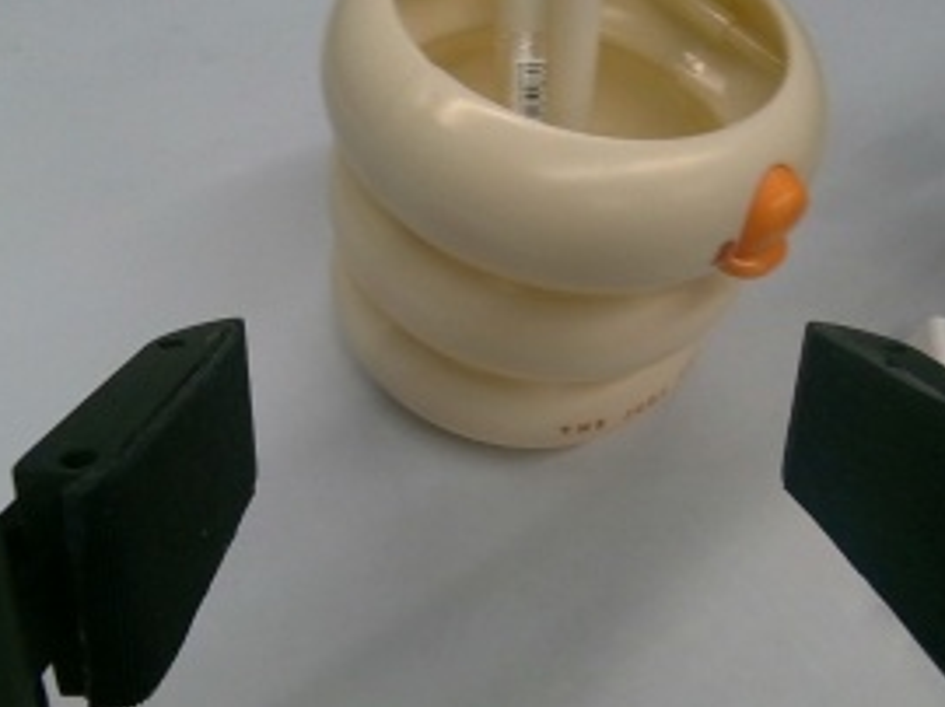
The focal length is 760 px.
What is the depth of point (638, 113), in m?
0.194
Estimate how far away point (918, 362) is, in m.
0.090
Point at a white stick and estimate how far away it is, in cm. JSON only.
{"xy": [572, 85], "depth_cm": 18.0}
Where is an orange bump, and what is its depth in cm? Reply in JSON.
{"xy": [747, 260], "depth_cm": 13.8}
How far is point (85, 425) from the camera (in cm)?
7.7
